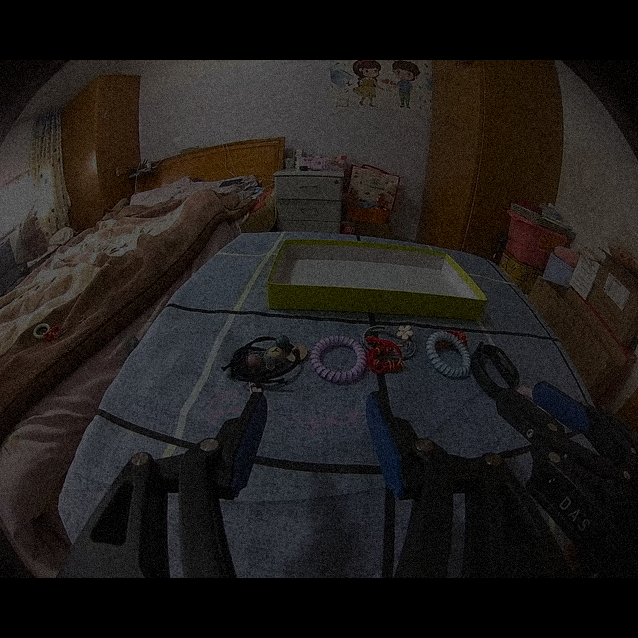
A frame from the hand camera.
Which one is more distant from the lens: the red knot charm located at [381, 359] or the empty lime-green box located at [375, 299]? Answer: the empty lime-green box
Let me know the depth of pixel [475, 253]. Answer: 0.986m
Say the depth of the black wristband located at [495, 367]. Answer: 0.215m
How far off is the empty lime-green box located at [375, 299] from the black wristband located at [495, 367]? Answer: 0.159m
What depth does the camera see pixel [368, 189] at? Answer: 1.427m
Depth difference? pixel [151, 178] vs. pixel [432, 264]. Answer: 1.097m
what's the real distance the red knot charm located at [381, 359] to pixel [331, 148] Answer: 1.793m
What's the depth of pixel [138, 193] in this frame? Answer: 1.389m
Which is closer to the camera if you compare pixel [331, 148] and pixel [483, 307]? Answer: pixel [483, 307]
